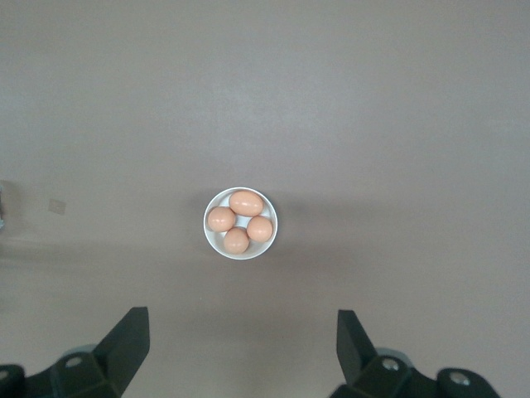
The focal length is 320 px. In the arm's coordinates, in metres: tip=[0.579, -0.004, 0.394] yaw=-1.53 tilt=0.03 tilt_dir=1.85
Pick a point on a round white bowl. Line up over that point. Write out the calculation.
Round white bowl: at (241, 222)
Where the gripper would land: (264, 207)
Gap right in the image ≈ -0.040 m
Gap up in the image ≈ -0.026 m
Image right, in the arm's axes = (cos(yaw), sin(yaw)) = (cos(-1.53), sin(-1.53)) = (0.041, -0.999)
Image up, in the arm's axes = (-sin(yaw), cos(yaw)) = (0.999, 0.041)
Move = gap right × image right + gap up × image up = -0.040 × (0.041, -0.999) + (-0.026) × (0.999, 0.041) = (-0.028, 0.039) m
Goal = tip + move = (0.579, -0.004) + (-0.028, 0.039) = (0.551, 0.035) m
Distance to move = √((-0.028)² + 0.039²) = 0.048 m
Already lined up (within 0.02 m)? 0.048 ≥ 0.02, so no
